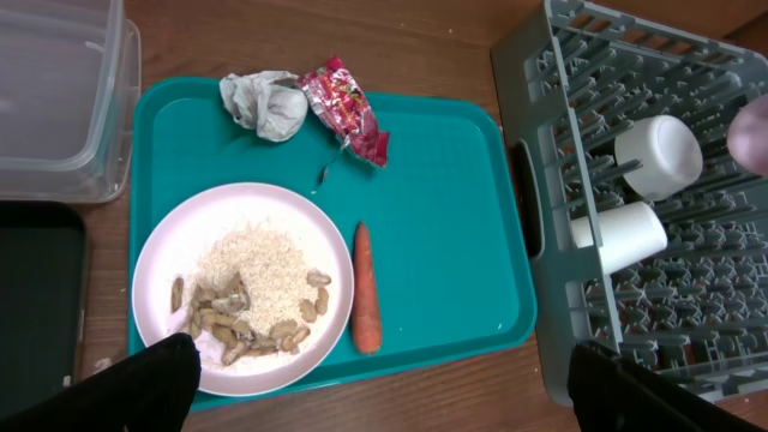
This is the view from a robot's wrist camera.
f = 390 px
Which way, right or left, should you tell someone standing in front of the camera and facing it to turn so the plate @ [240, 288] is straight ahead?
right
Would the black bin @ [35, 299] be on the left or right hand side of a person facing the camera head-on?
right
